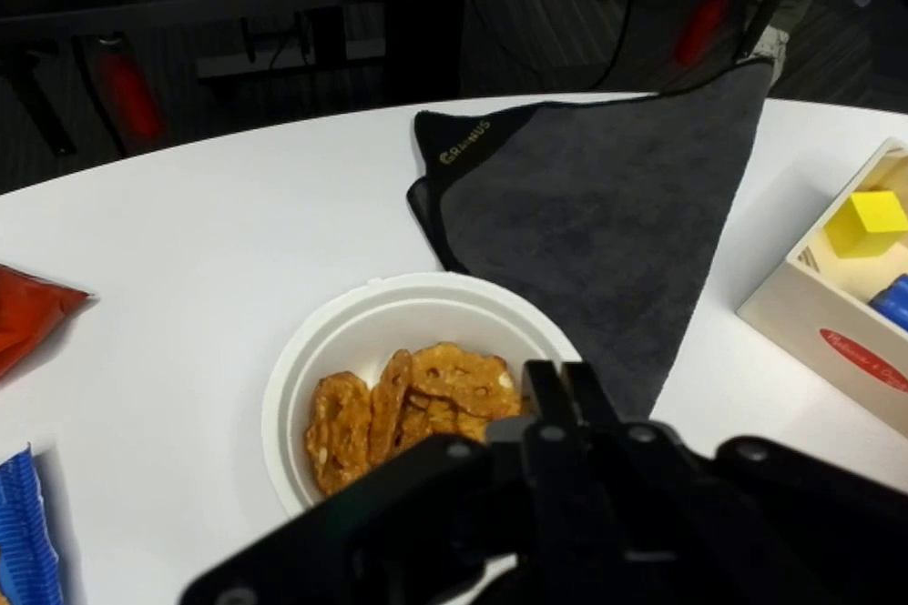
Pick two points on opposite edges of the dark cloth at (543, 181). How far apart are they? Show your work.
Real size ≈ 20.9 cm
Edge pixels: (415, 136), (717, 243)
Size in pixels = √((717 − 415)² + (243 − 136)²) = 320 px
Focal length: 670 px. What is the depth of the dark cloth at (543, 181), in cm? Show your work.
Depth = focal length × real size / size in pixels = 670 × 20.9 / 320 = 43.8 cm
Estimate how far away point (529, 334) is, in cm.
33.3
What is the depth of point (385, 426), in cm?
32.3
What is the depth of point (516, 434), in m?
0.14
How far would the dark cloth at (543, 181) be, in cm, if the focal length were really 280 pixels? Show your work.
Depth = focal length × real size / size in pixels = 280 × 20.9 / 320 = 18.3 cm
